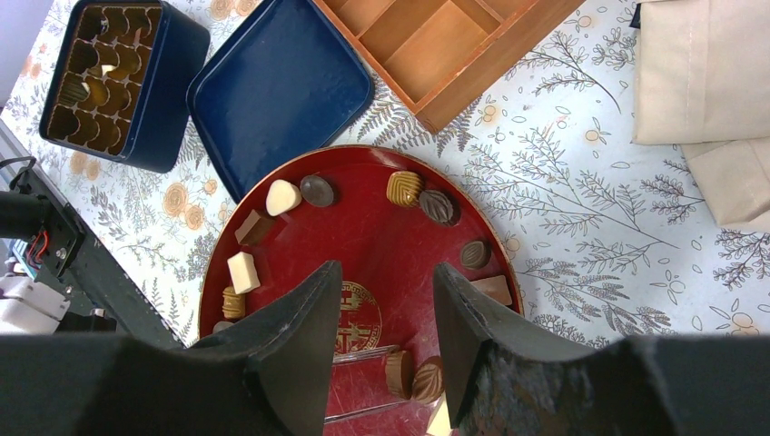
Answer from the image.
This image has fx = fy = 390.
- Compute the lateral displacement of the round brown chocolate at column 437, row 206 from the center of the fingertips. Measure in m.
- 0.038 m to the right
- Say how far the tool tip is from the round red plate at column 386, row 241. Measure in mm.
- 184 mm
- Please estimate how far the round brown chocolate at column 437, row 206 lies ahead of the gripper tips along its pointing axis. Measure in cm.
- 12.3 cm
